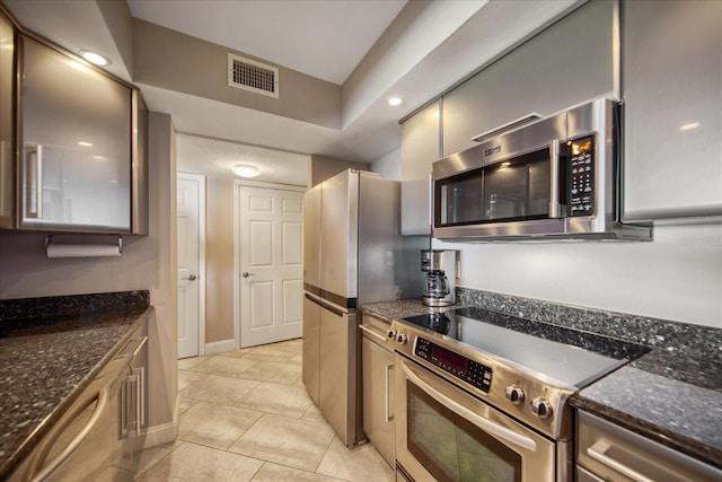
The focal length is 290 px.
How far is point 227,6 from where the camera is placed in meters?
1.47

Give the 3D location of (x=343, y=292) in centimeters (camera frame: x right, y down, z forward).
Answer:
(-11, 33, 182)

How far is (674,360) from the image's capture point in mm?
938

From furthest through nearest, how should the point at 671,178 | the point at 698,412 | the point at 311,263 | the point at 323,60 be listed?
the point at 311,263 → the point at 323,60 → the point at 671,178 → the point at 698,412

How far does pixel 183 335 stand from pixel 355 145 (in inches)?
114

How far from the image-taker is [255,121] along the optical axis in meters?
2.00

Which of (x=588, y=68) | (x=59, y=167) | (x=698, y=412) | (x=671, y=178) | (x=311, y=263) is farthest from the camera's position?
(x=311, y=263)

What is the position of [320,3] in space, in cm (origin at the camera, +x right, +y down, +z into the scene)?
(-20, -120, 146)

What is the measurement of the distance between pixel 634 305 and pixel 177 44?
2.59 m

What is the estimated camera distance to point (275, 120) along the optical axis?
1.98 metres

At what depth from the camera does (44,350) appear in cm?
108

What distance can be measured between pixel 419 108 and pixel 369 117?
0.34 m

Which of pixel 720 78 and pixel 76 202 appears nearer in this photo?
pixel 720 78

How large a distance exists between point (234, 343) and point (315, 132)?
9.13 feet

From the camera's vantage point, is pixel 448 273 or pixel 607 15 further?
pixel 448 273

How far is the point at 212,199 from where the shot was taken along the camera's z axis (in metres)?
3.48

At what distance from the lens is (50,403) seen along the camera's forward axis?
2.38 feet

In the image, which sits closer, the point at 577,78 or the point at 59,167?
the point at 577,78

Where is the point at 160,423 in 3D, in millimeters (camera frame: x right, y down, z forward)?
(-1329, 1213, 1902)

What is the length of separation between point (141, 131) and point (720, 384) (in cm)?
272

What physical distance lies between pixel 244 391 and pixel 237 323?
1.18m

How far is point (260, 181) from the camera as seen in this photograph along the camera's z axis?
3.71 meters

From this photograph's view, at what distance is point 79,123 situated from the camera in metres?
1.33
